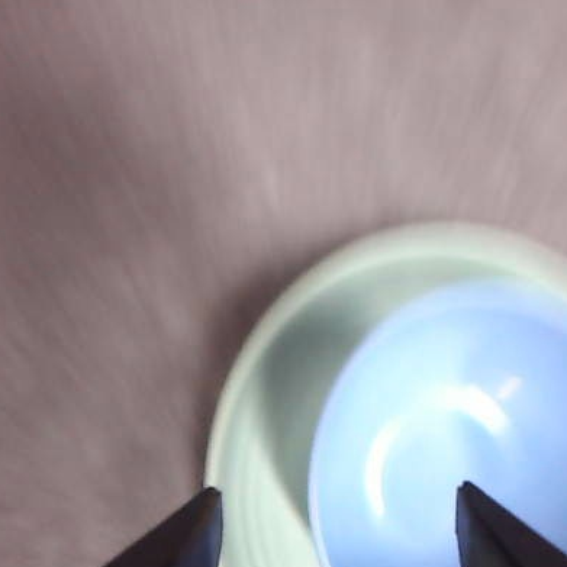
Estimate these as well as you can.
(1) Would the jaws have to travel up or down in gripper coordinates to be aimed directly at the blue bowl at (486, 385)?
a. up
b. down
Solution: b
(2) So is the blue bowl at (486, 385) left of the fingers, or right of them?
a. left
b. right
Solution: b
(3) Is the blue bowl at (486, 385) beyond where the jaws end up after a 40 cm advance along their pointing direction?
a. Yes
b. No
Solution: b
